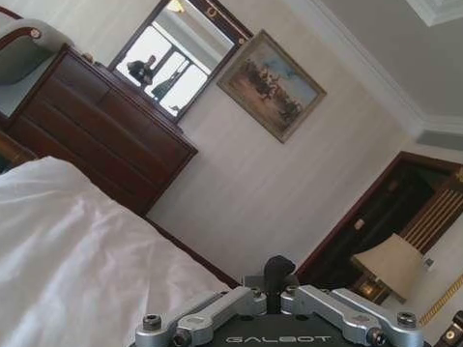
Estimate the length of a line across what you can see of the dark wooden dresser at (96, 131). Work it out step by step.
True size ≈ 108.3 cm
Edges: (36, 87), (168, 185)
Size in pixels = √((168 - 36)² + (185 - 87)²) = 164 px
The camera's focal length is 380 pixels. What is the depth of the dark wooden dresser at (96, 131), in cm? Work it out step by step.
Depth = focal length × true size / size in pixels = 380 × 108.3 / 164 = 250.9 cm
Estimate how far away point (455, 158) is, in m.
2.947
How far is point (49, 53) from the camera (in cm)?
255.8
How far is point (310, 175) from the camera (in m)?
3.510
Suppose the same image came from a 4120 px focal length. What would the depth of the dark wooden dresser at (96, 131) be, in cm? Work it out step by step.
Depth = focal length × true size / size in pixels = 4120 × 108.3 / 164 = 2720.7 cm
